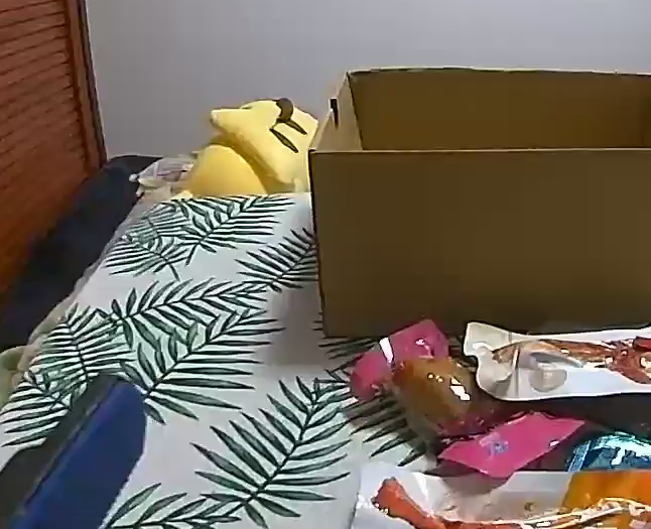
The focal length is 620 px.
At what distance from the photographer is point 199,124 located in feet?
7.431

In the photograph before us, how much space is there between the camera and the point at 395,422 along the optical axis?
1.052 ft

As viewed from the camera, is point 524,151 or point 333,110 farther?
point 333,110

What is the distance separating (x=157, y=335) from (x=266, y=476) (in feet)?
0.504

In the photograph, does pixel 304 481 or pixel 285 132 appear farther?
pixel 285 132

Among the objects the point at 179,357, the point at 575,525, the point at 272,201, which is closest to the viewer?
the point at 575,525

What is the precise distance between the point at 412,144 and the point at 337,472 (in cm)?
34.9

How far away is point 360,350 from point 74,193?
987 millimetres

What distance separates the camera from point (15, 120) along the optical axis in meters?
0.962

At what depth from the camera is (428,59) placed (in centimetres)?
210.0

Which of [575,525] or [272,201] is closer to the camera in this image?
[575,525]

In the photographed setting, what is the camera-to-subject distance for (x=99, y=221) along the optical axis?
1.095m

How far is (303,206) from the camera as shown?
58.7 cm

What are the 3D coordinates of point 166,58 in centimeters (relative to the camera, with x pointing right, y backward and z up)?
(-60.2, -215.2, 74.1)

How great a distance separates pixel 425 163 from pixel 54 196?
97.2cm

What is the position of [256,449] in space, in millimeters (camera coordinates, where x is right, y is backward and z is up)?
(-37, -308, -95)

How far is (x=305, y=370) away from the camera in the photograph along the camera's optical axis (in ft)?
1.200

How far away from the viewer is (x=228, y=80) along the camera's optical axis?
2.179 meters

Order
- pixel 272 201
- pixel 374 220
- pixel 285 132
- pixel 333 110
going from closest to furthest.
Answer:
1. pixel 374 220
2. pixel 333 110
3. pixel 272 201
4. pixel 285 132

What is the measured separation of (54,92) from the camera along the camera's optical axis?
109.4 centimetres

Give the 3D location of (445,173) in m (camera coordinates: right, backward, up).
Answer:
(0.065, -0.329, 0.049)

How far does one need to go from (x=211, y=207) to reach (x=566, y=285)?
35.9 cm

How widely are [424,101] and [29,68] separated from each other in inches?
31.72
